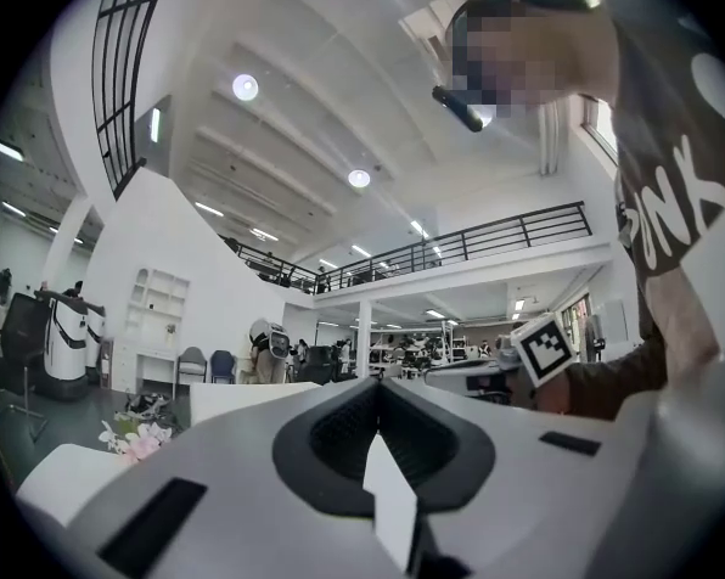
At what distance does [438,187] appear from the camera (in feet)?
16.507

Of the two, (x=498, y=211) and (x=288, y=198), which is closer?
(x=498, y=211)

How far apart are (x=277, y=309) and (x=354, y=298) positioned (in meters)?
2.033

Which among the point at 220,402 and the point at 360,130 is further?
the point at 360,130

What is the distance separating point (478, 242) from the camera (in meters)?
3.509

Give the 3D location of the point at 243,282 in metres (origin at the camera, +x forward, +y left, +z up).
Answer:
(3.543, 2.505, 0.141)

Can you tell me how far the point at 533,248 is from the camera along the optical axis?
2.418 metres

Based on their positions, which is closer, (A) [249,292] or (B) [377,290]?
(A) [249,292]

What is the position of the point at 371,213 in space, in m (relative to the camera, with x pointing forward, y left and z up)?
(6.517, -0.319, 2.829)

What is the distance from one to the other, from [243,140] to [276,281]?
14.878 ft

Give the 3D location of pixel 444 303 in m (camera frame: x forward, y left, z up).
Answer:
(4.899, -2.323, -0.399)

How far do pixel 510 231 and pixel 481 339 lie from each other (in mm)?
5522

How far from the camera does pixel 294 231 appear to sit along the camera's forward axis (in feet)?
26.723

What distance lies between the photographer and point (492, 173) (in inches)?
156.09

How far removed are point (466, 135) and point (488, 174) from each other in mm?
1297

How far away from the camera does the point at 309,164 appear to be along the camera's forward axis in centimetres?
500.5

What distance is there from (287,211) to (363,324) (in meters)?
5.515

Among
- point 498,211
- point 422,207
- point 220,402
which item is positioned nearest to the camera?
point 220,402

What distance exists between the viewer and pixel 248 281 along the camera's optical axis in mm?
3640

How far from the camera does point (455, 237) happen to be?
13.232ft

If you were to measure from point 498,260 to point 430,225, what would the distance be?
4.281 metres

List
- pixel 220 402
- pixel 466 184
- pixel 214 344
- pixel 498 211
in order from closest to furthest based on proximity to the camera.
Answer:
pixel 220 402 → pixel 214 344 → pixel 498 211 → pixel 466 184

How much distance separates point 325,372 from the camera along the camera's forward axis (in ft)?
5.346
